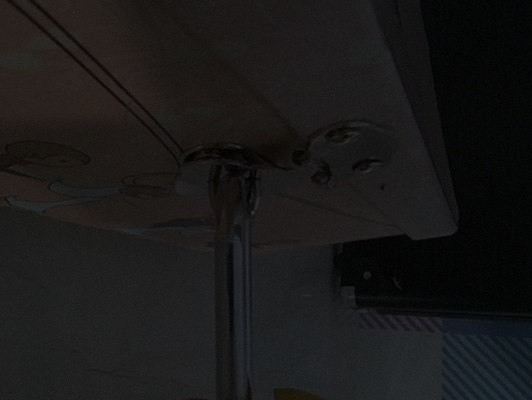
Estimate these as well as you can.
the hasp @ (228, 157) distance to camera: 0.081 m
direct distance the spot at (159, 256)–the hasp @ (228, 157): 0.130 m
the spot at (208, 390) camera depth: 0.235 m
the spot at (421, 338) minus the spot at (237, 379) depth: 0.477 m
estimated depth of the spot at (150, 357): 0.195 m
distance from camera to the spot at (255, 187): 0.086 m
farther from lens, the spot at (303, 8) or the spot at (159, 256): the spot at (159, 256)
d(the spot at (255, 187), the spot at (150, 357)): 0.133 m
